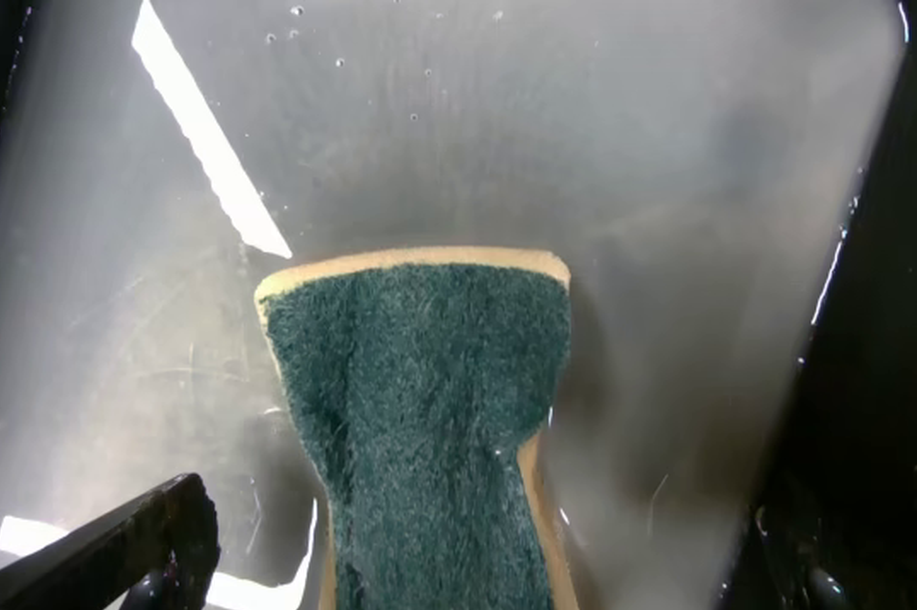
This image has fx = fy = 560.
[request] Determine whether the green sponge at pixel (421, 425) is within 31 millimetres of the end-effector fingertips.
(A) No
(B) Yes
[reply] B
